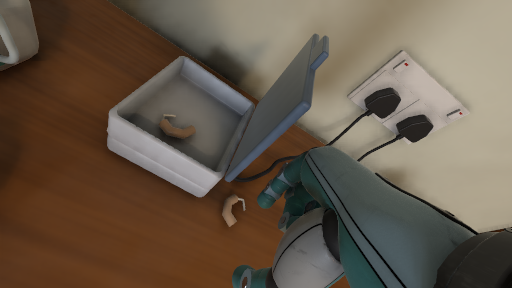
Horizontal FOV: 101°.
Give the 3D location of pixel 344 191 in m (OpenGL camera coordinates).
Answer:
(0.038, -0.021, -0.092)

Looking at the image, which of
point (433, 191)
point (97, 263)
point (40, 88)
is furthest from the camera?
point (433, 191)

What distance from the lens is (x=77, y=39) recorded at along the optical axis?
0.282 m

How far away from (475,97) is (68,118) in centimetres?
58.6

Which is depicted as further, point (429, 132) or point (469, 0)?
point (429, 132)

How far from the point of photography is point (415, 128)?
1.252 feet

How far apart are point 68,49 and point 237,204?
292 millimetres

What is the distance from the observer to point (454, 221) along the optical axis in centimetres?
6.8

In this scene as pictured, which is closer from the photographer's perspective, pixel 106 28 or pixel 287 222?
pixel 287 222

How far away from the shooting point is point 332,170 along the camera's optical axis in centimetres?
10.7

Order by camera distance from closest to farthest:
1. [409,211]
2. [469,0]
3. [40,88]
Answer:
[409,211] → [40,88] → [469,0]

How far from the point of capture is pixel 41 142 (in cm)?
20.2

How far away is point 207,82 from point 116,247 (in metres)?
0.216

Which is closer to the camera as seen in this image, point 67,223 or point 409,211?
point 409,211

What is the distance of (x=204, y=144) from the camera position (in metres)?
0.257

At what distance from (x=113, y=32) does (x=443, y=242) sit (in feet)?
1.391

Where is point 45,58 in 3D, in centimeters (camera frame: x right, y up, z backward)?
(-24.5, 10.0, -24.6)

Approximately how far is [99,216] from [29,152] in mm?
86

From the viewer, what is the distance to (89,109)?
24.2 centimetres

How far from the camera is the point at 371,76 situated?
361 millimetres

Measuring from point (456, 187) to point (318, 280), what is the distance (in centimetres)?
61.7

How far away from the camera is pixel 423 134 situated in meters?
0.387

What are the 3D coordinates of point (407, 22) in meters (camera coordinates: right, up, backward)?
(0.218, 0.175, -0.304)
